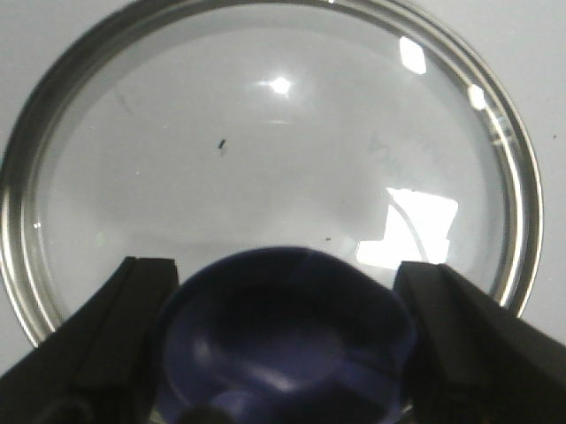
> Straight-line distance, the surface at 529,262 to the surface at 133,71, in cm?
Roughly 14.8 centimeters in a straight line.
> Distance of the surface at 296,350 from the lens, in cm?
It's about 8.7 centimeters away.
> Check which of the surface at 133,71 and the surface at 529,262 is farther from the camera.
My answer is the surface at 529,262.
